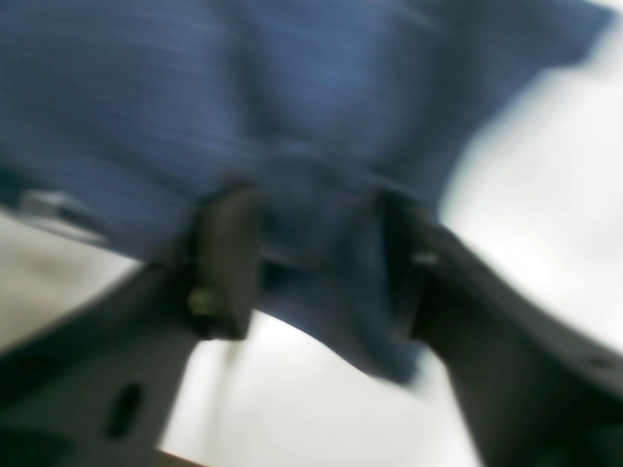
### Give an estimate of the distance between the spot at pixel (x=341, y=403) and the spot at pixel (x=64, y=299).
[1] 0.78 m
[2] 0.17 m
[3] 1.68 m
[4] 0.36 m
2

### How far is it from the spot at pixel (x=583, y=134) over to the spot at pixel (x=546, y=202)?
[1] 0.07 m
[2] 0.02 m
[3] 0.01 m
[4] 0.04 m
4

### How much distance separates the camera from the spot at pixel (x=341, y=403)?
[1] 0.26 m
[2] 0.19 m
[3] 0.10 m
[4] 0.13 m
2

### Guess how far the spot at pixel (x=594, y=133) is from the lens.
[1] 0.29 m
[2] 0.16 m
2

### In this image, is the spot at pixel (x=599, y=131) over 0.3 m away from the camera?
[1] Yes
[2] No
2

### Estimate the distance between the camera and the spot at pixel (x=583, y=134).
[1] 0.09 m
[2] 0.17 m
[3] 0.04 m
2

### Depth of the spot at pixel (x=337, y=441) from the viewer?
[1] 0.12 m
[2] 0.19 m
2

